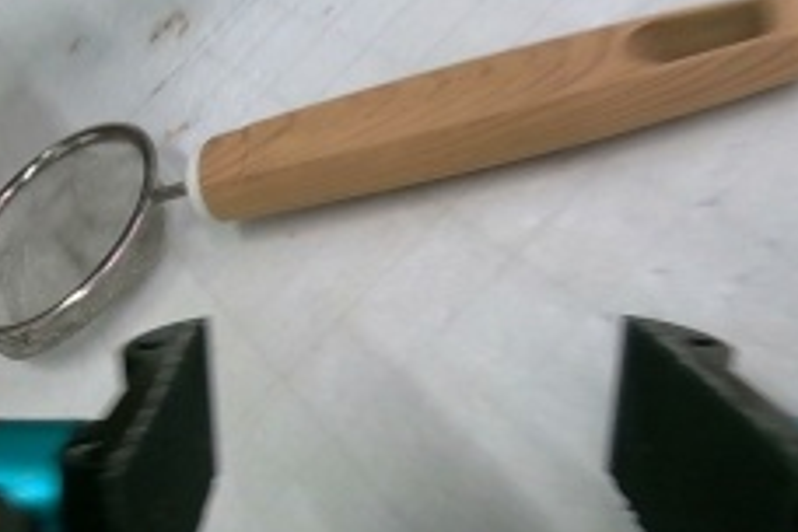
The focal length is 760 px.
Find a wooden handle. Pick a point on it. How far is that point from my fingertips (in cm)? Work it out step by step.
Where the fingertips would meet: at (395, 390), depth ≈ 11.2 cm
Wooden handle: at (523, 103), depth ≈ 13.6 cm
Ahead = object depth - fingertip depth = 13.6 - 11.2 = 2.4 cm
Right of the fingertips ≈ 2.5 cm
Down from the fingertips ≈ -5.0 cm
Straight-line distance = sqrt(ahead^2 + right^2 + down^2) = sqrt(2.4^2 + 2.5^2 + (-5.0)^2) = 6.1 cm
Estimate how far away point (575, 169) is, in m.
0.14
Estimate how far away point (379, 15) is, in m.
0.20
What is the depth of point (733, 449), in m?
0.07
